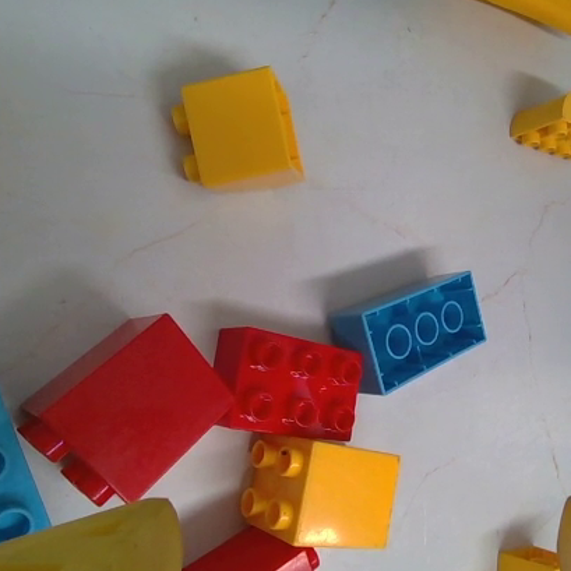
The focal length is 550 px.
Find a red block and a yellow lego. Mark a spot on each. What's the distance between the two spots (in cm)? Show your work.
Red block: at (127, 409), depth ≈ 13.4 cm
Yellow lego: at (320, 493), depth ≈ 16.9 cm
Difference in the image plane ≈ 5.5 cm
Depth difference = 16.9 − 13.4 = 3.5 cm
Total distance = √(difference in the image plane² + depth difference²) = √(5.5² + 3.5²) = 6.5 cm
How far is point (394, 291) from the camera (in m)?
0.233
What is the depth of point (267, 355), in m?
0.173
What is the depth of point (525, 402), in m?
0.293
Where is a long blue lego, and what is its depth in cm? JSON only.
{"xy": [409, 330], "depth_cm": 21.3}
